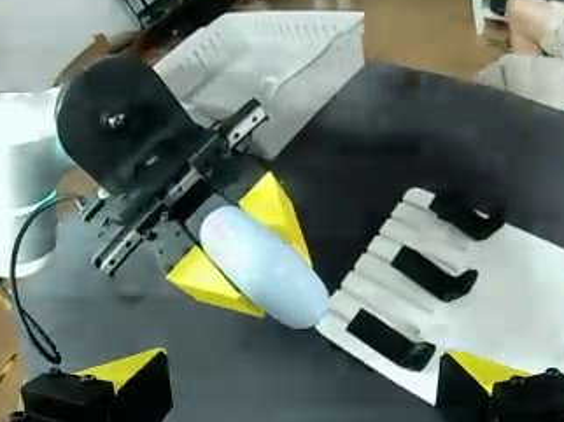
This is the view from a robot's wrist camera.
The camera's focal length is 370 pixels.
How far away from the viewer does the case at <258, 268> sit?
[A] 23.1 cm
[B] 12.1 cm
B
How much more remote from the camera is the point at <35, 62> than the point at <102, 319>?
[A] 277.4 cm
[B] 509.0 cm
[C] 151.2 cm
A
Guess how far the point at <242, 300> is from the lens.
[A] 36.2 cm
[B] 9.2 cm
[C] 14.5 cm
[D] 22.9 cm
C
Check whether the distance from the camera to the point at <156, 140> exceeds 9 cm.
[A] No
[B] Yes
B
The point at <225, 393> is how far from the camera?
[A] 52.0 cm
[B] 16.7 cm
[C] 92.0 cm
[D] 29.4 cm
D
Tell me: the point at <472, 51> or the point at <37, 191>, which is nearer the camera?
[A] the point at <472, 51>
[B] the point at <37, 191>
B
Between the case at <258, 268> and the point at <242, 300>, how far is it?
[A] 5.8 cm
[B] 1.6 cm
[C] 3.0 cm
C
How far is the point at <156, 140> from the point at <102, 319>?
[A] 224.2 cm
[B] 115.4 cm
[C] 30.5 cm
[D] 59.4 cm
C
